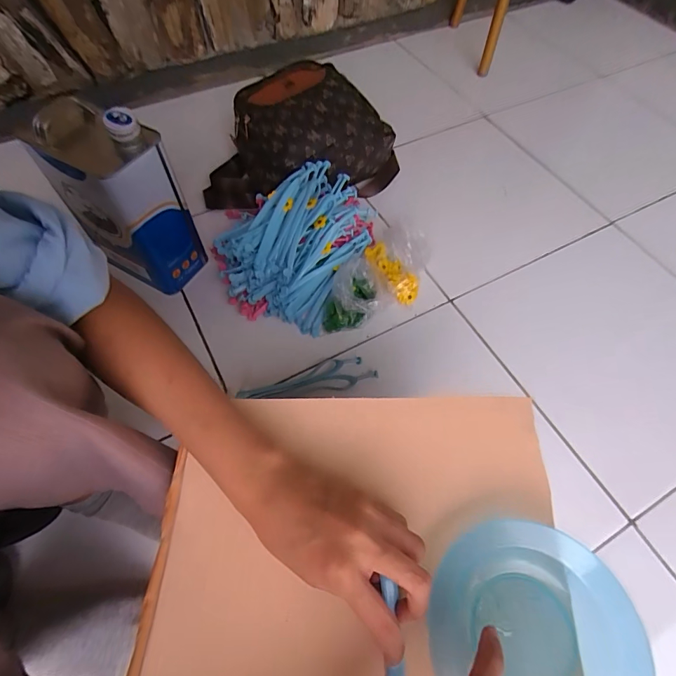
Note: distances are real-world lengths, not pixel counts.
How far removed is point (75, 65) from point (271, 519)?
0.971m

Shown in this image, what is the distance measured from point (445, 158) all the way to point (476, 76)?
0.836 ft

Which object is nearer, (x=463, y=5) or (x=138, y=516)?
(x=138, y=516)

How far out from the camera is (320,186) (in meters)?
0.671

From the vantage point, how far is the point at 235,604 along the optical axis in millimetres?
270

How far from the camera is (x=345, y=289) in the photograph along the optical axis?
1.985ft

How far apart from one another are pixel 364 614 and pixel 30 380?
0.729 ft

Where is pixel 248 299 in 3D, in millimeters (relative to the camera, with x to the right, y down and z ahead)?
(-141, -61, 632)

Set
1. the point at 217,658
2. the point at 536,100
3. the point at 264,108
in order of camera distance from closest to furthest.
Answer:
1. the point at 217,658
2. the point at 264,108
3. the point at 536,100

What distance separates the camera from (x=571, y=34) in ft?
3.489

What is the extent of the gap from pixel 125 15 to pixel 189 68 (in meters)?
0.144

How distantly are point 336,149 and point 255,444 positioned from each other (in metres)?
0.573

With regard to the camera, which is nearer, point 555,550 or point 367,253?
point 555,550

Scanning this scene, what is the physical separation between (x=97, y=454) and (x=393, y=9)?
4.123 feet

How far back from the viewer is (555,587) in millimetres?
264

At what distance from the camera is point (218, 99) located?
939 millimetres

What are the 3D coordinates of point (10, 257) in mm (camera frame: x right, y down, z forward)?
(-188, -47, 231)

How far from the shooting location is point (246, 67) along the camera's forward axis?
94.4 centimetres

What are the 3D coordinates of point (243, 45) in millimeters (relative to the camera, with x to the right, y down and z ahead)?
(-216, -671, 919)

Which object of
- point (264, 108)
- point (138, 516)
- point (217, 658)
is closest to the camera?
point (217, 658)

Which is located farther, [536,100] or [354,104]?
[536,100]

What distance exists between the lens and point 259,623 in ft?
0.869

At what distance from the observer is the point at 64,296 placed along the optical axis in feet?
0.841
